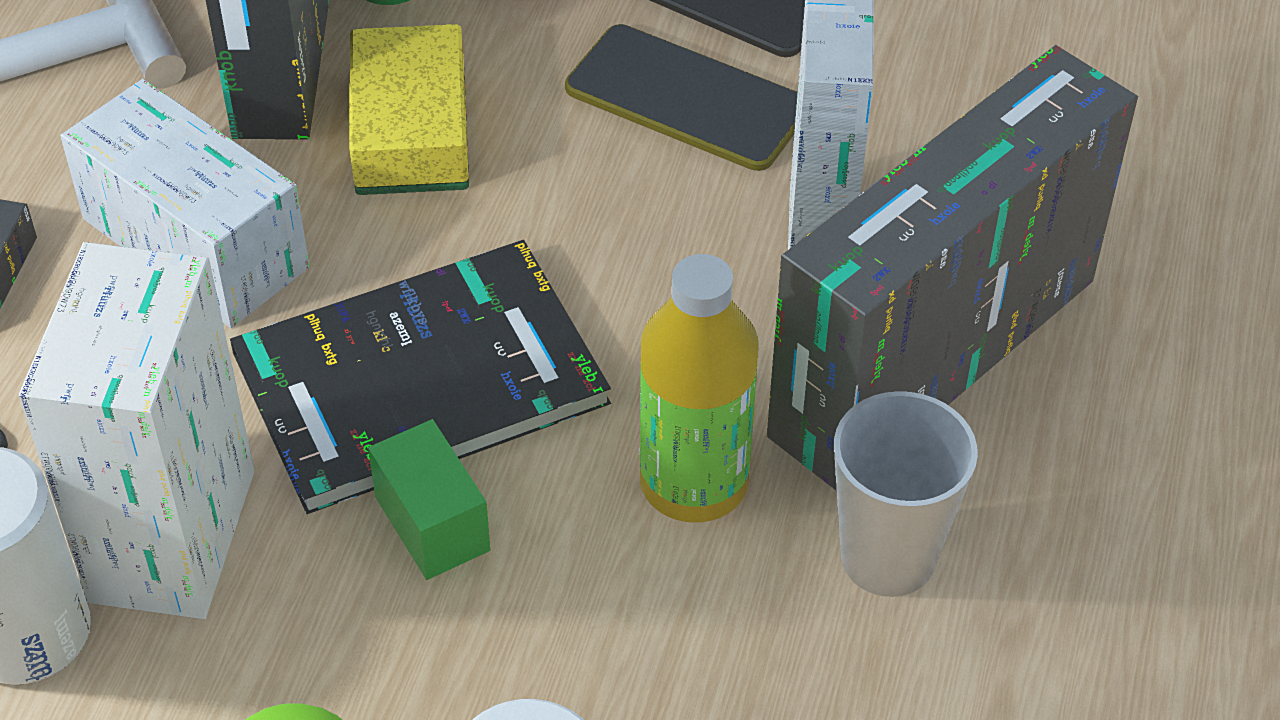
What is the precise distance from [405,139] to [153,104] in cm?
14.8

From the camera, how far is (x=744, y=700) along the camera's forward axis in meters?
1.153

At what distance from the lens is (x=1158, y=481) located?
1242mm

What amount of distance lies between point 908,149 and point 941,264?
0.871 feet

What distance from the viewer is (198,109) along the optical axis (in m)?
1.421

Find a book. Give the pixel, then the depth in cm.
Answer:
[418,368], 127.1 cm

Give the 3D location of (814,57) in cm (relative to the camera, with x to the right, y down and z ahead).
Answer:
(9.3, -16.1, 120.5)

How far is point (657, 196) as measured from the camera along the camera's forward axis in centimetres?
137.6

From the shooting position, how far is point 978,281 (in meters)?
1.200

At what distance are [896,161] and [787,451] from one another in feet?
0.782

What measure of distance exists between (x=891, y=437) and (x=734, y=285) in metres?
0.192

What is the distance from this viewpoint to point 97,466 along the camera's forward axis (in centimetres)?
108.6

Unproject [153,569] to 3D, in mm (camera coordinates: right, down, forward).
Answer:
(-248, 107, 1151)

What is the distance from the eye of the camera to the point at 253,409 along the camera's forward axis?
4.168 feet

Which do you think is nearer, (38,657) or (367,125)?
(38,657)

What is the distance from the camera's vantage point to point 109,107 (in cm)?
131.9

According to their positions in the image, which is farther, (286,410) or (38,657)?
(286,410)
